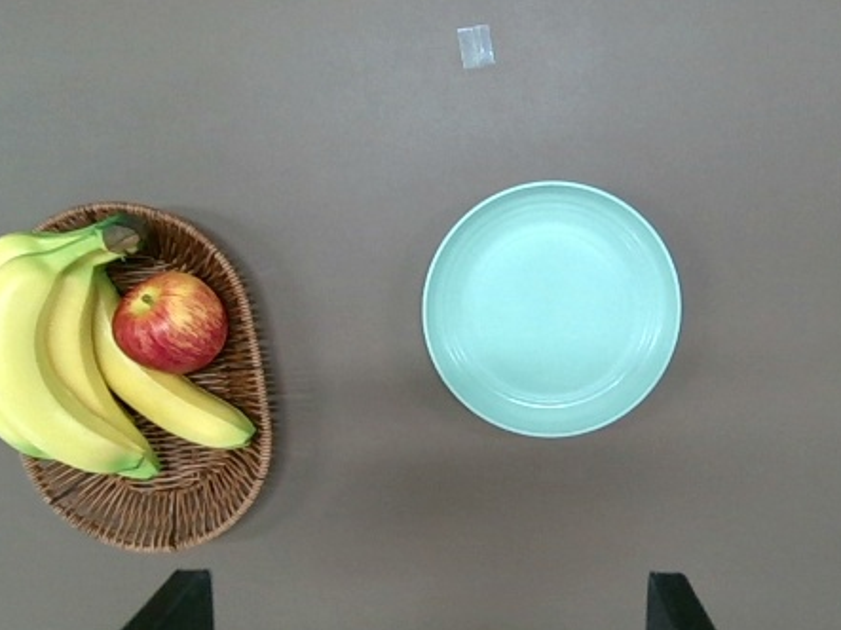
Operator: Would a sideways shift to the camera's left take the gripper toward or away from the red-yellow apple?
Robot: toward
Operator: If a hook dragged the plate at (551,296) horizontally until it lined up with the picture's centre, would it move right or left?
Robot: left
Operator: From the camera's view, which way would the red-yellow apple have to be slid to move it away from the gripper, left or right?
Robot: left
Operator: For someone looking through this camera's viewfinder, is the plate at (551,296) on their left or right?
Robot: right
